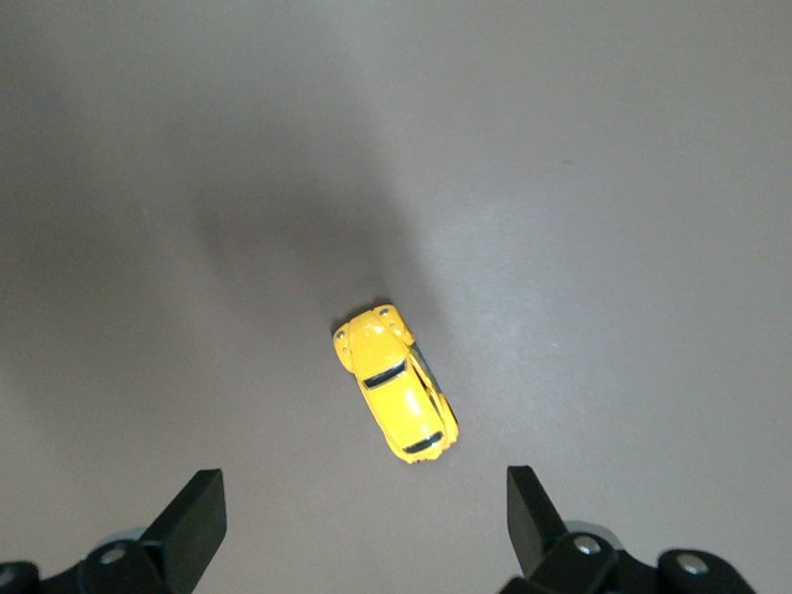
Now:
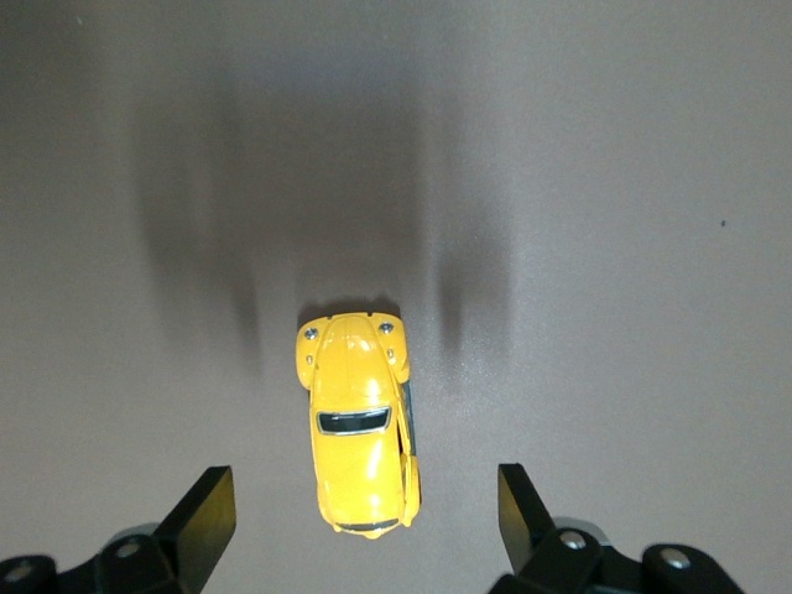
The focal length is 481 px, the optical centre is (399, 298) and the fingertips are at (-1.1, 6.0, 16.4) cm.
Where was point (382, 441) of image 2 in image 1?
[407, 379]
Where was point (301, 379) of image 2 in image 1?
[346, 367]
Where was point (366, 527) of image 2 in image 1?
[425, 444]
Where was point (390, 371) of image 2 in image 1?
[398, 338]
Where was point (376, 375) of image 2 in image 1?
[389, 343]
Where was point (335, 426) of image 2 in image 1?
[376, 382]
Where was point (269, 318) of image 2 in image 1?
[312, 339]
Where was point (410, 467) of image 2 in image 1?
[436, 395]
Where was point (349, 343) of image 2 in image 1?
[366, 331]
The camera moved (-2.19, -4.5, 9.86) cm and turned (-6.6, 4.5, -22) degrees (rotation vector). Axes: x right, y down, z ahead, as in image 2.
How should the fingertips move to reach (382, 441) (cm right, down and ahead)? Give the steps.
Same point in image 1: (407, 379)
Lens distortion: small
Without the rotation = (407, 379) rotated by (6.6, -4.5, 22) degrees = (350, 314)
Shift in y = 314 - 441 = -127 px
Pixels from centre = 314 - 298 = 16 px
Depth = (focal length * move down - pixels from centre * move ahead) / shift = (481 * (-4.5) - 16 * 9.86) / (-127) = (-2164.5 - 157.76) / (-127) = -2322.26 / (-127) = 18.3 cm
Right of the camera = (x - centre x) * depth / focal length = (382 - 399) * 18.3 / 481 = -0.6 cm
Down from the camera = (y - centre y) * depth / focal length = (441 - 298) * 18.3 / 481 = 5.4 cm
Offset = (right, down, depth) - fingertips = (-0.6, 5.4, 18.3) - (-1.1, 6.0, 16.4) = (0.5, -0.6, 1.9) cm
If I closed now, would that point be between the fingertips? no
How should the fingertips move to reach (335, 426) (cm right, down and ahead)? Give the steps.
Same point in image 1: (376, 382)
Lens distortion: small
Without the rotation = (376, 382) rotated by (6.6, -4.5, 22) degrees = (320, 306)
Shift in y = 306 - 426 = -120 px
Pixels from centre = 306 - 298 = 8 px
Depth = (focal length * move down - pixels from centre * move ahead) / shift = (481 * (-4.5) - 8 * 9.86) / (-120) = (-2164.5 - 78.88) / (-120) = -2243.38 / (-120) = 18.7 cm
Right of the camera = (x - centre x) * depth / focal length = (335 - 399) * 18.7 / 481 = -2.5 cm
Down from the camera = (y - centre y) * depth / focal length = (426 - 298) * 18.7 / 481 = 5.0 cm
Offset = (right, down, depth) - fingertips = (-2.5, 5.0, 18.7) - (-1.1, 6.0, 16.4) = (-1.4, -1.0, 2.3) cm
If I closed now, would that point be between the fingertips? no
